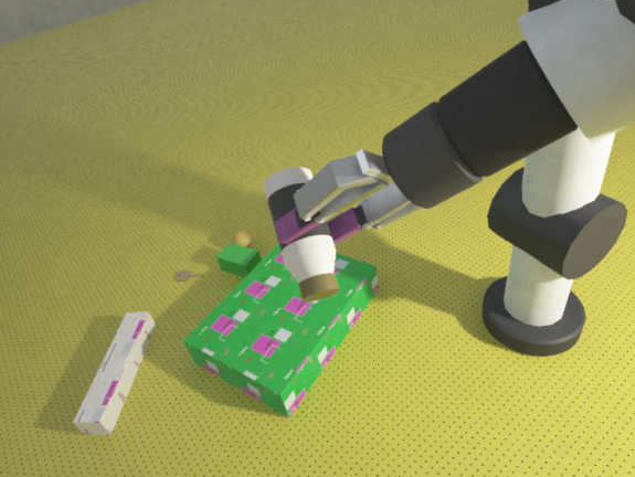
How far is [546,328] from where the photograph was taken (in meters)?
0.62

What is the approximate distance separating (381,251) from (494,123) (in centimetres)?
60.7

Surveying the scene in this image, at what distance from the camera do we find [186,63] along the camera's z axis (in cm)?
195.4

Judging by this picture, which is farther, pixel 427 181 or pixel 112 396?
pixel 112 396

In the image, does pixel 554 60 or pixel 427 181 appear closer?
pixel 554 60

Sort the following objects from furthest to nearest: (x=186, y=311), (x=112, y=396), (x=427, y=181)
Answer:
(x=186, y=311), (x=112, y=396), (x=427, y=181)

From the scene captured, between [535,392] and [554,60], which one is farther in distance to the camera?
[535,392]

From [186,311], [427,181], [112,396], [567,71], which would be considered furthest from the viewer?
[186,311]

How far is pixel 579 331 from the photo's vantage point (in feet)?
2.02

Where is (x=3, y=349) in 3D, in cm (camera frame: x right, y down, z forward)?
(-56.2, 19.9, 79.1)

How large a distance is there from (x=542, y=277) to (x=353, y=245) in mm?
367

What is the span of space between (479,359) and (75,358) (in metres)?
0.65

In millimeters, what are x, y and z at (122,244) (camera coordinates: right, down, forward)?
(-434, 13, 983)

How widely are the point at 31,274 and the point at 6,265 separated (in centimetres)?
9.3

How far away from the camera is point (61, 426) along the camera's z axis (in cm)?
65.4

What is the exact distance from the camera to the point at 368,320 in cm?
72.2

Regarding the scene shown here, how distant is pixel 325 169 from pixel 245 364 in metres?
0.42

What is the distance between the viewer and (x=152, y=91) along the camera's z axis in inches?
68.51

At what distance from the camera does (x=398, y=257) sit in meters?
0.82

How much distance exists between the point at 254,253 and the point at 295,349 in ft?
0.85

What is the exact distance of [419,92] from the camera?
1359mm

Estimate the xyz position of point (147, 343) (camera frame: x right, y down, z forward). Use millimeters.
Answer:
(-286, 177, 747)

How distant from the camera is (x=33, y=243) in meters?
1.04
